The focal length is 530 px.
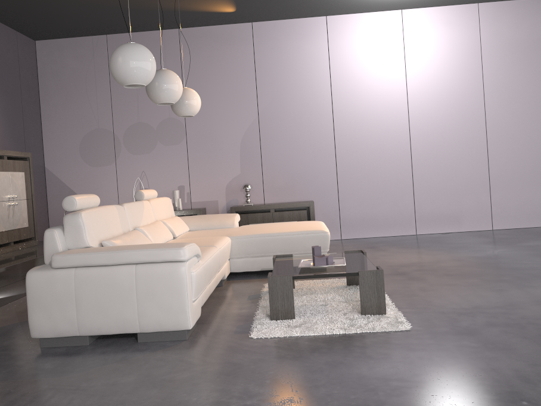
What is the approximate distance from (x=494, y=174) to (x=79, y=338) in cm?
579

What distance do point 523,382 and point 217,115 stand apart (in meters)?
5.62

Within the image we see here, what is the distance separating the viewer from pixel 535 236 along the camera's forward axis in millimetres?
6176

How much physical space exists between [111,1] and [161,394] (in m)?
4.96

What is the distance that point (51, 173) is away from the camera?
286 inches

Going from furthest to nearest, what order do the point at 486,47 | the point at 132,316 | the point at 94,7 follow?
1. the point at 486,47
2. the point at 94,7
3. the point at 132,316

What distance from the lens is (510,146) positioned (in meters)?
6.96

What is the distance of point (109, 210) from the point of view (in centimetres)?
370

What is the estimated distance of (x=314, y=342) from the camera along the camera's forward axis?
279 cm

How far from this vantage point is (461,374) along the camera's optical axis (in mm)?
2240

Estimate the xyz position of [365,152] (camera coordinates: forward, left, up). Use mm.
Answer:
(7054, -1272, 671)

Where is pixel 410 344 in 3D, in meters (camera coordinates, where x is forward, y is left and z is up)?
(2.65, -0.70, -0.71)

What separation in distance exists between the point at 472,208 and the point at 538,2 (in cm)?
283

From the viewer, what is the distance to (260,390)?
2207 millimetres

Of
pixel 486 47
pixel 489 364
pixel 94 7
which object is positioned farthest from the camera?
pixel 486 47

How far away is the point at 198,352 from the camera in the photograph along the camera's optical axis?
277 cm

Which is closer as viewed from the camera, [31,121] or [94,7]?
[94,7]

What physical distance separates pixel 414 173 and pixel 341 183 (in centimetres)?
97

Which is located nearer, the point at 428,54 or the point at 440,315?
the point at 440,315

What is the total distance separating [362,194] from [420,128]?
117 centimetres

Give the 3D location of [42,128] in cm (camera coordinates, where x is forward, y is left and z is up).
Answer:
(726, 316, 103)

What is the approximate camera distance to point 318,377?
231 cm
